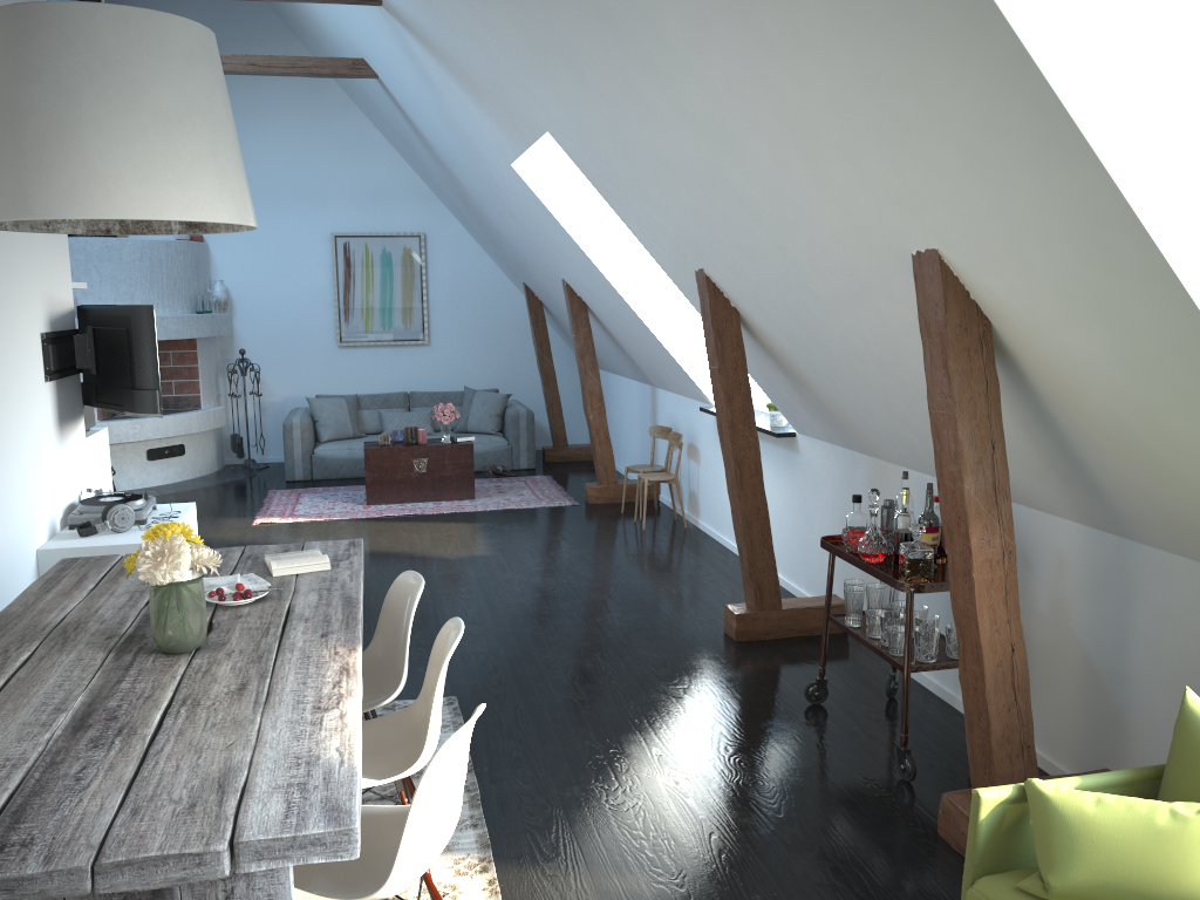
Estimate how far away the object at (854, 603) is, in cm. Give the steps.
Endpoints: (854, 579), (854, 628)
Actual size ~ 19.7 cm
Size in the image = 628 - 579 = 49 px
Focal length ~ 1040 px
Distance = focal length * actual size / size in the image = 1040 * 19.7 / 49 = 418.1 cm
